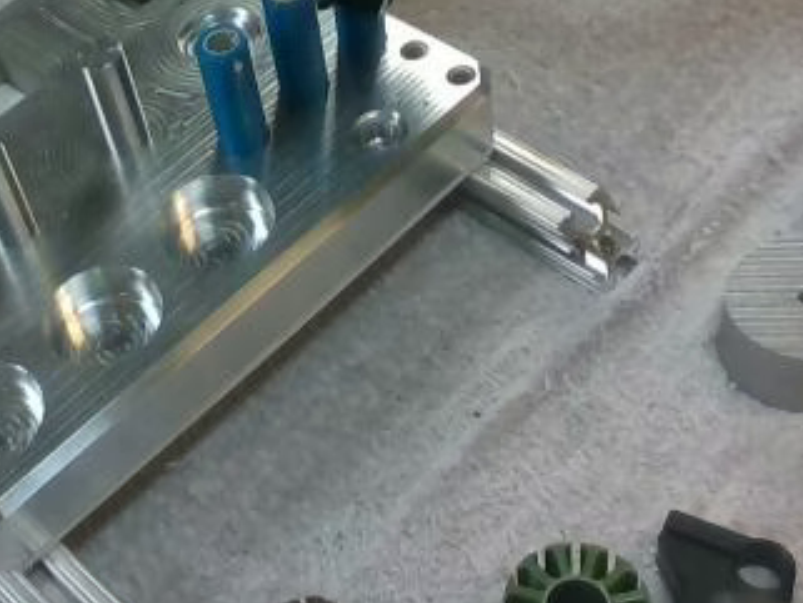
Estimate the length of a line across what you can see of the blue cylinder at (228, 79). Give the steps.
True span ≈ 5.0 cm
Edges: (217, 25), (246, 160)
Apparent span = √((246 - 217)² + (160 - 25)²) = 138 px
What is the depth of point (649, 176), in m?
0.566
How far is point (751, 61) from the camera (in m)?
0.592
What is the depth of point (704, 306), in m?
0.526
